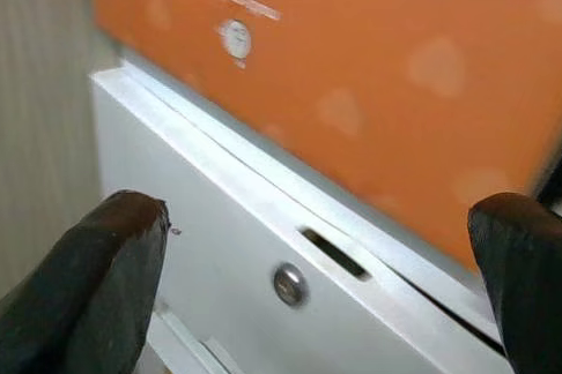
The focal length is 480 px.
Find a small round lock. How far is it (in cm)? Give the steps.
Position in the image: (288, 284)
Endpoints: (274, 269), (305, 300)
Size in pixels = √((305 - 274)² + (300 - 269)²) = 44 px
Real size ≈ 2.0 cm
Depth = focal length · real size / size in pixels = 480 · 2.0 / 44 = 21.8 cm
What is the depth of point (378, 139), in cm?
17.1
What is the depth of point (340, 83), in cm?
17.3
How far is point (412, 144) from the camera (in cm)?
16.2
